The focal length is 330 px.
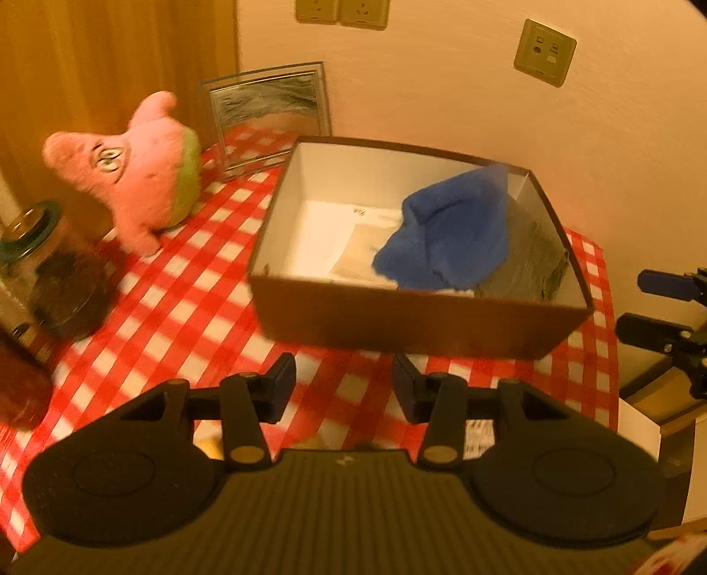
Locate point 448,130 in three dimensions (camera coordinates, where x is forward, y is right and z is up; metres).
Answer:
(0.507, 0.181, 0.260)

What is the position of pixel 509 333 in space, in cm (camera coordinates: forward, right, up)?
(29.7, 16.6, -5.3)

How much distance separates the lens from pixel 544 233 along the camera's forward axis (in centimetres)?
34.4

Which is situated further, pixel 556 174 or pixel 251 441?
pixel 556 174

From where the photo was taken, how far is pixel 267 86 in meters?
0.460

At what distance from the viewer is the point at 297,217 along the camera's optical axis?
466mm

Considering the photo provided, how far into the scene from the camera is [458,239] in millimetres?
390

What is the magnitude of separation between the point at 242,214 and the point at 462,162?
327 millimetres

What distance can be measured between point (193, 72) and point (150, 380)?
0.507 metres

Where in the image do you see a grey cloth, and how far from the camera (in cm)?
[535, 252], 34.9 cm

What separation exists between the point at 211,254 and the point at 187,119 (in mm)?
292

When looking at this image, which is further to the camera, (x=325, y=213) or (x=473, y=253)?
(x=325, y=213)

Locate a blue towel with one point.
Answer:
(451, 235)

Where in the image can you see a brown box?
(416, 319)

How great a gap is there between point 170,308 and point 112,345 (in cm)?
9.3

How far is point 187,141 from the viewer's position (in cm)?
39.5

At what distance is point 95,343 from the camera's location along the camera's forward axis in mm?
321

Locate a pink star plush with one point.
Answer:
(146, 168)

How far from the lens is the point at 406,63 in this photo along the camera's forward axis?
0.448 meters

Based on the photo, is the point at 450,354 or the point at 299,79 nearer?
the point at 450,354

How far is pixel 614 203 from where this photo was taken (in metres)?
0.433
